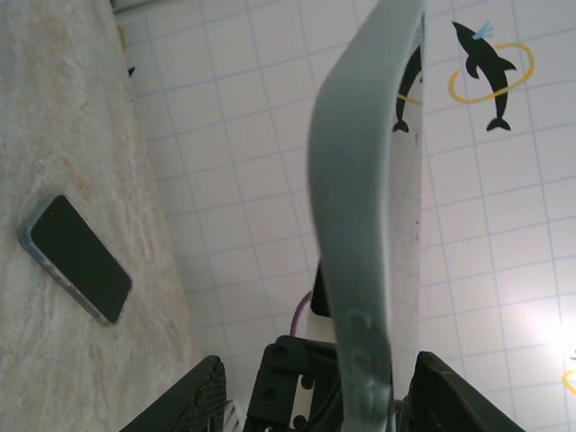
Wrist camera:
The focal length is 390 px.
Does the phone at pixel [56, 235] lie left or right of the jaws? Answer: Left
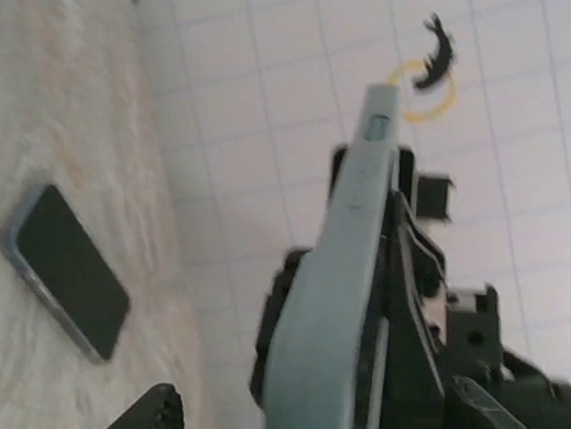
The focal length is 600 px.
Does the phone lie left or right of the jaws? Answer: Left
